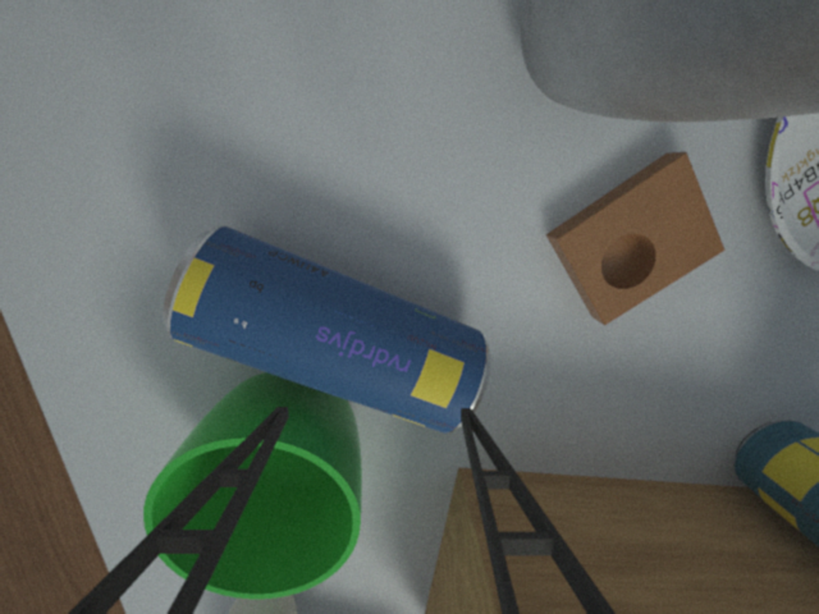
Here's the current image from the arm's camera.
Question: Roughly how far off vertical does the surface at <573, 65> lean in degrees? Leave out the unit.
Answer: 7

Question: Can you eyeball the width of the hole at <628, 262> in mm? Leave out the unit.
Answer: 28

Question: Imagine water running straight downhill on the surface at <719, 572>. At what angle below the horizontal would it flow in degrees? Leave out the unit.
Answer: 90

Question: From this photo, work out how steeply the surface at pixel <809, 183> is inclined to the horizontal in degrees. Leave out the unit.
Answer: 0

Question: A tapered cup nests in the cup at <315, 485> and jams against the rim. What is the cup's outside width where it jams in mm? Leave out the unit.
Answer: 83

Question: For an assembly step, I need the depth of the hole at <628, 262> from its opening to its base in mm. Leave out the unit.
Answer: 12

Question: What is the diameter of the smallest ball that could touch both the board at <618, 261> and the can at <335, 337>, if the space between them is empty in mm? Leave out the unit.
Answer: 55

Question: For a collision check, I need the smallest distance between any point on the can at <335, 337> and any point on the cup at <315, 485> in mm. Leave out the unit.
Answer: 10

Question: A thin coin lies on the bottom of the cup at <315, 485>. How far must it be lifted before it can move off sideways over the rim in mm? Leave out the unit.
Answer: 60

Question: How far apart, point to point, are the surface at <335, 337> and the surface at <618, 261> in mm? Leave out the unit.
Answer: 154

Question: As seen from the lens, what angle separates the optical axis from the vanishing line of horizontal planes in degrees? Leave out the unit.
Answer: 70

